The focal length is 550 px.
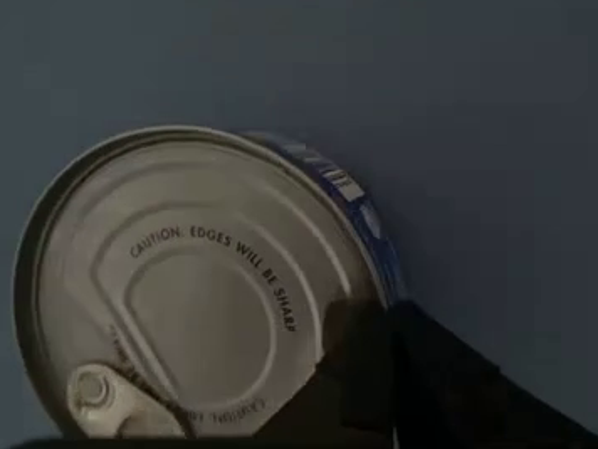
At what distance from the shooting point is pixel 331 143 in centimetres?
14.1

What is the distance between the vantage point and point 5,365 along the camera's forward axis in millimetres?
175

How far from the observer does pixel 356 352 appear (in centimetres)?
8.0

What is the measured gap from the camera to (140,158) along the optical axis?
117mm

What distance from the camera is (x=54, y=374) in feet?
0.433

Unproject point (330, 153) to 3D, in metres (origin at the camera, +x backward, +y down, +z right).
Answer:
(-0.141, -0.018, 0.008)

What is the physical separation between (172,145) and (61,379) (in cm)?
6.3

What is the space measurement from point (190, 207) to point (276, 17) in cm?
5.8

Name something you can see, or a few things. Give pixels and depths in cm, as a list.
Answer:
- blue-sided tin [204, 283]: 11.6 cm

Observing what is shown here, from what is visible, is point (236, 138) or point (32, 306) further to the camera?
point (32, 306)

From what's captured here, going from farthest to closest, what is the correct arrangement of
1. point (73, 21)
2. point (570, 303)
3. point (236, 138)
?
point (73, 21)
point (570, 303)
point (236, 138)

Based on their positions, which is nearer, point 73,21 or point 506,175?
point 506,175

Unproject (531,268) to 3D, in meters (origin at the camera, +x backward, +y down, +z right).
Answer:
(-0.131, 0.011, 0.058)

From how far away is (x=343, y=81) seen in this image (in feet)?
0.454

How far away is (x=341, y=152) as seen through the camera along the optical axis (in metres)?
0.140

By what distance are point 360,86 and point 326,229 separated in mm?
47

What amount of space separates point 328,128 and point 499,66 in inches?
1.76

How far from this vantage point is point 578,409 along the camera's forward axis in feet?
0.433
